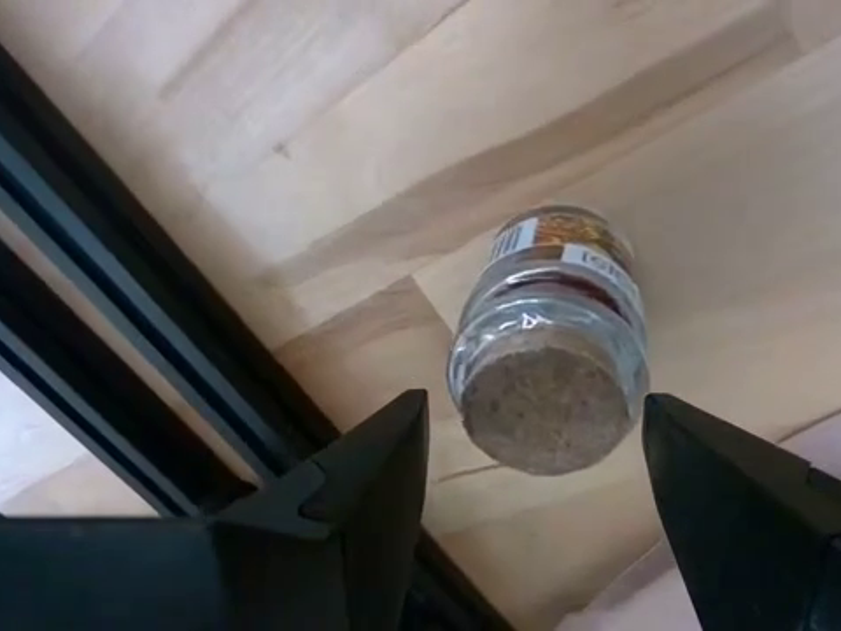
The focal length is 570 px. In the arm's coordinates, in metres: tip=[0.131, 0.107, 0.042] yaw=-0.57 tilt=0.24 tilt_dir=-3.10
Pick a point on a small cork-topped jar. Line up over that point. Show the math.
Small cork-topped jar: pixel (545, 351)
Spot straight below the gripper: (523, 419)
Gap right in the image ≈ 0.004 m
Gap up in the image ≈ 0.017 m
Image right, in the arm's axes = (cos(yaw), sin(yaw)) = (cos(-0.57), sin(-0.57)) = (0.842, -0.540)
Image up, in the arm's axes = (-sin(yaw), cos(yaw)) = (0.540, 0.842)
Move = gap right × image right + gap up × image up = 0.004 × (0.842, -0.540) + 0.017 × (0.540, 0.842) = (0.013, 0.012) m
Goal = tip + move = (0.131, 0.107) + (0.013, 0.012) = (0.144, 0.119) m
Distance to move = √(0.013² + 0.012²) = 0.018 m
Already lined up (within 0.02 m)? 0.018 < 0.02, so yes
